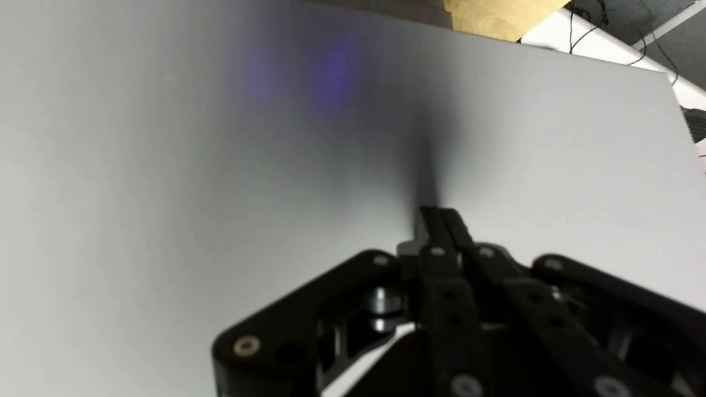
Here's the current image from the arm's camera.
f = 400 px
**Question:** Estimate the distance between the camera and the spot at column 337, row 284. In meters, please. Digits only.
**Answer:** 0.107

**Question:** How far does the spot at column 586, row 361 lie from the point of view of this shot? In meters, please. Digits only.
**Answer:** 0.074

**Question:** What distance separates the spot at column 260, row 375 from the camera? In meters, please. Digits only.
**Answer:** 0.082

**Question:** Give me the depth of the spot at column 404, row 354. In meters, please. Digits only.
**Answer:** 0.087

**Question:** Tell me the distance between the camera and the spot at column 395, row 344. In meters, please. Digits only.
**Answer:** 0.090

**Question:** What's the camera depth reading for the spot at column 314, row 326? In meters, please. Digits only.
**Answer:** 0.092

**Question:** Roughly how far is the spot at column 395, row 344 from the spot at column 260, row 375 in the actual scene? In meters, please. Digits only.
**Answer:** 0.030

